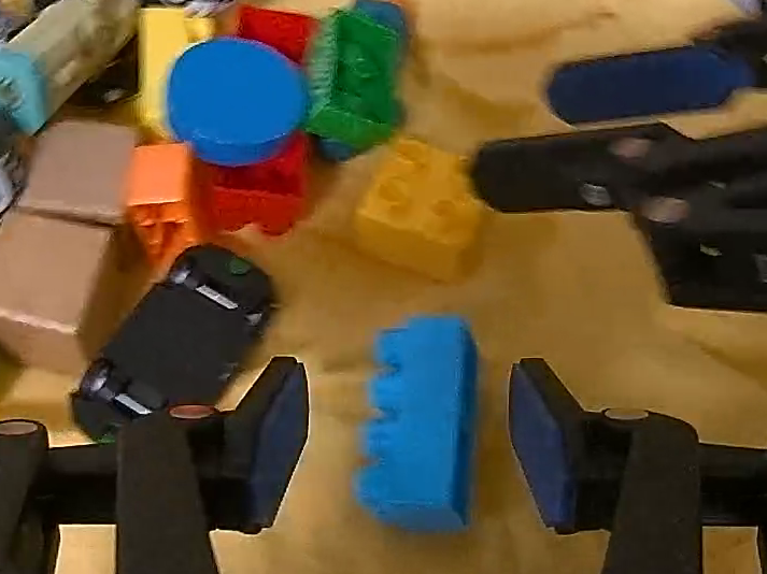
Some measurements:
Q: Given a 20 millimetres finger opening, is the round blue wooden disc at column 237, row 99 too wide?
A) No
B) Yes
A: B) Yes
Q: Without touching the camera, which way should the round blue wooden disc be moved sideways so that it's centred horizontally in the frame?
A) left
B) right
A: B) right
